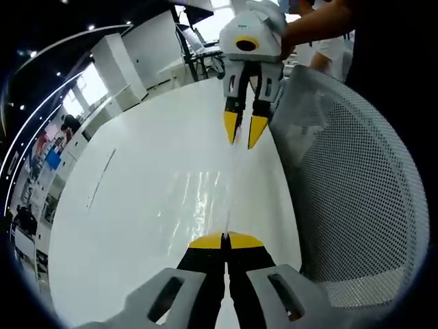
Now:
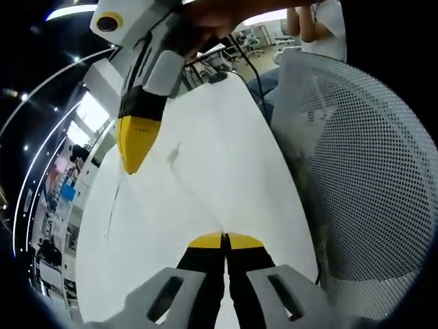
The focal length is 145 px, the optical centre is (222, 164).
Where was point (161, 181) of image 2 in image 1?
[155, 162]
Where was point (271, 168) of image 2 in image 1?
[265, 165]
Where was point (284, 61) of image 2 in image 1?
[293, 74]
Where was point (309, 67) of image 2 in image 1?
[316, 85]
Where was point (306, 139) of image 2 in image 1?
[301, 145]
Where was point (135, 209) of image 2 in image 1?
[123, 185]
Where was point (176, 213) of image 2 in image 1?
[167, 193]
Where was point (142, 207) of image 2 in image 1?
[131, 183]
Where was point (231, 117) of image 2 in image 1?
hidden
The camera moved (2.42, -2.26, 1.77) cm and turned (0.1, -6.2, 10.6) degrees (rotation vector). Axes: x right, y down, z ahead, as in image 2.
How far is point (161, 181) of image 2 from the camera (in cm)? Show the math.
Same point in image 1: (155, 162)
Lens distortion: too large to triangulate
Depth ≈ 36.2 cm
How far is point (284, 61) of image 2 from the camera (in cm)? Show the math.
Same point in image 1: (293, 74)
Lens distortion: too large to triangulate
Depth ≈ 19.4 cm
